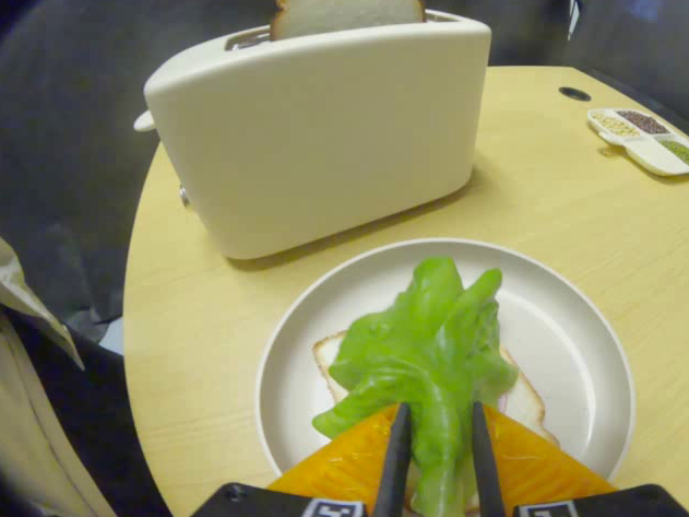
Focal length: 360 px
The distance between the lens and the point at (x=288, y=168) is 20.7 cm.
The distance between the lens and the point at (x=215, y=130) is 17.2 cm.
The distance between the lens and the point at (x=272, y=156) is 19.7 cm.
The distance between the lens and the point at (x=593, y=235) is 24.2 cm.
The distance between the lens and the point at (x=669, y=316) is 18.0 cm.
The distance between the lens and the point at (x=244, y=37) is 20.0 cm.
